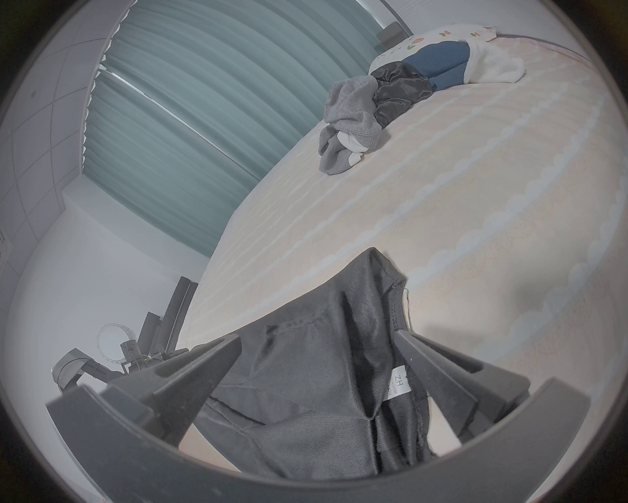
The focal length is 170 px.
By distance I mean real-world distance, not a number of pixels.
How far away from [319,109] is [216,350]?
5.232 ft

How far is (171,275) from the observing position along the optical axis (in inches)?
74.89

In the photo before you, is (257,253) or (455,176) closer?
(455,176)

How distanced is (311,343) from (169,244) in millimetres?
2748

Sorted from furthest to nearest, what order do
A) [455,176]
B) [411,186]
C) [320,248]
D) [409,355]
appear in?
[320,248], [411,186], [455,176], [409,355]

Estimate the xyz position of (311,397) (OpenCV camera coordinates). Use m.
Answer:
(-0.002, 0.129, 0.122)

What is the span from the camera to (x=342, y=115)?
0.890ft

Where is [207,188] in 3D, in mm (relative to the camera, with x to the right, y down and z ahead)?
(-1171, -694, 1602)

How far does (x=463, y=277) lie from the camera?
0.10 meters

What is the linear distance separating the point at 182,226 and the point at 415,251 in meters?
2.63

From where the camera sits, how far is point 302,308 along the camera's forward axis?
0.654 ft

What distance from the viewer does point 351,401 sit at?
0.10 meters

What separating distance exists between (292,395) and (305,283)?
0.14 m

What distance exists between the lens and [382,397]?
92 mm

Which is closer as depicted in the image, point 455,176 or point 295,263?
point 455,176

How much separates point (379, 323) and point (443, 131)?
0.894ft

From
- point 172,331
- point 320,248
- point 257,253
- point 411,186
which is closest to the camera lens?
point 411,186

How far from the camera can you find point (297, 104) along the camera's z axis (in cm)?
108.9

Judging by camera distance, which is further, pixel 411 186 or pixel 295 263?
pixel 295 263

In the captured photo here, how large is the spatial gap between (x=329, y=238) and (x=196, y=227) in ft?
7.86

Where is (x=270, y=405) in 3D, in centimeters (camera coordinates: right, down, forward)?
(-5.0, 17.6, 14.9)

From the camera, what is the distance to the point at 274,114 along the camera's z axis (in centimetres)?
114.3

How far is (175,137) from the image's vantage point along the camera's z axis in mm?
1149
